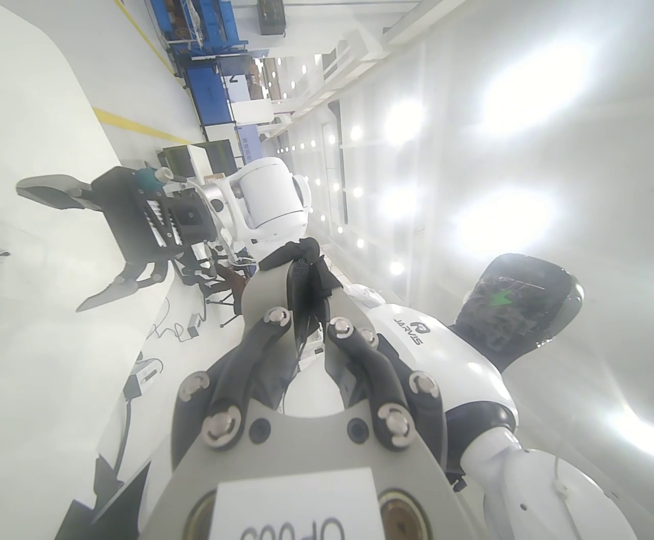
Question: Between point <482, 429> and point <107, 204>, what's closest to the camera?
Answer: In the depth comparison of point <482, 429> and point <107, 204>, the closer one is point <107, 204>.

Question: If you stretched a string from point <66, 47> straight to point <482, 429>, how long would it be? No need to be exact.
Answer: The vector from point <66, 47> to point <482, 429> has a length of 10 feet.

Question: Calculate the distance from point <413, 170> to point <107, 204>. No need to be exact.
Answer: Between point <413, 170> and point <107, 204>, the distance is 18 feet.

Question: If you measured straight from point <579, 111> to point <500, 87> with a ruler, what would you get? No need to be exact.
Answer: The distance from point <579, 111> to point <500, 87> is 3 feet.

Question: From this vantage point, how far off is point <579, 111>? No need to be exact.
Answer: In this image, the depth of point <579, 111> is roughly 9 feet.

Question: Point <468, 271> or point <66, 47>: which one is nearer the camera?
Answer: Measured from the camera, the closer of point <468, 271> and point <66, 47> is point <66, 47>.

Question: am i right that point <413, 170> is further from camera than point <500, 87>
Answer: yes

